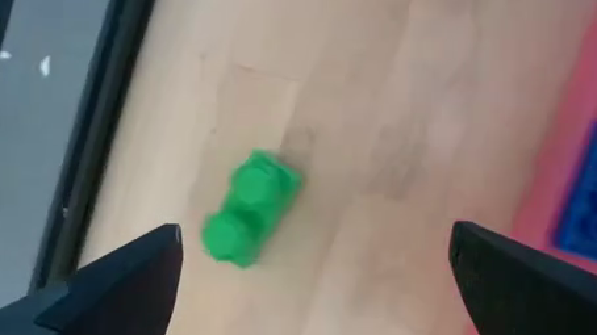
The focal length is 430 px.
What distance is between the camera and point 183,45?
270 millimetres

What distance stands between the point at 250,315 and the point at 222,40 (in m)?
0.17

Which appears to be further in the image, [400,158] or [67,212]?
[67,212]

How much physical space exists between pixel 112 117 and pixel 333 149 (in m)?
0.15

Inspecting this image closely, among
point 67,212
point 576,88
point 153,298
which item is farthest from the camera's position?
point 67,212

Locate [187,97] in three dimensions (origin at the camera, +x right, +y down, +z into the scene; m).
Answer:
(-0.071, -0.044, 0.268)

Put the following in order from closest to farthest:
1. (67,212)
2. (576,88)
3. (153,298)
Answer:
1. (153,298)
2. (576,88)
3. (67,212)

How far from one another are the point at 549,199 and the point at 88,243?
0.28 m

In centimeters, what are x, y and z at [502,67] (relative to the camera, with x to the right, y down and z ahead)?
(10.7, -5.3, 23.0)

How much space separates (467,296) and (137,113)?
237mm

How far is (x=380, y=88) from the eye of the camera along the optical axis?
24.4 centimetres

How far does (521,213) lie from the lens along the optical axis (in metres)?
0.23

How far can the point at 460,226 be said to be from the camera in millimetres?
105

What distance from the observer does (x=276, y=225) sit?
0.835 feet

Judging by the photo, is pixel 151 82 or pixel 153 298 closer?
pixel 153 298

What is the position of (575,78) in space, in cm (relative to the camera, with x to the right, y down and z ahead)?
(14.0, -4.5, 22.2)

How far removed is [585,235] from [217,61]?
217 mm

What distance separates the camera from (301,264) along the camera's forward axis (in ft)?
0.82

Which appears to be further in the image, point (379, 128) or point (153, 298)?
point (379, 128)

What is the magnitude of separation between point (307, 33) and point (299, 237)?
0.12m

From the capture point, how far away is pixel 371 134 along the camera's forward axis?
24.4 cm

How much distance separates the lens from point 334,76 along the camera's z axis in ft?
0.82

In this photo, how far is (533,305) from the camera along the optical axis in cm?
7.8
